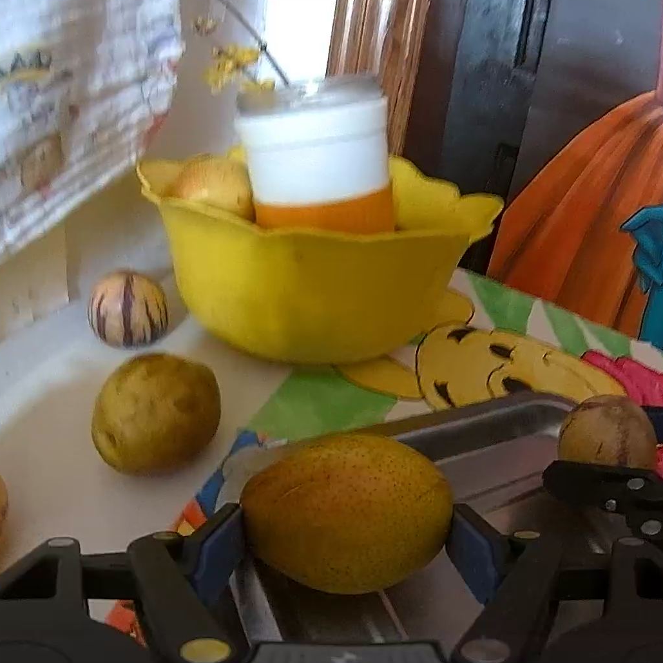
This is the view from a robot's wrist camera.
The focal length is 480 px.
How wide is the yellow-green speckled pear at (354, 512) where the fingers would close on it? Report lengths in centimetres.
6.2cm wide.
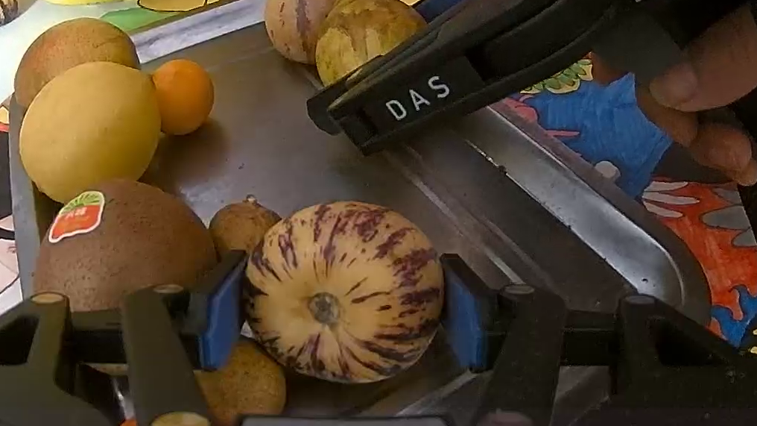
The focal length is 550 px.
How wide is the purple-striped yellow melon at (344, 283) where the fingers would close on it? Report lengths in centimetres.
4.8cm wide.
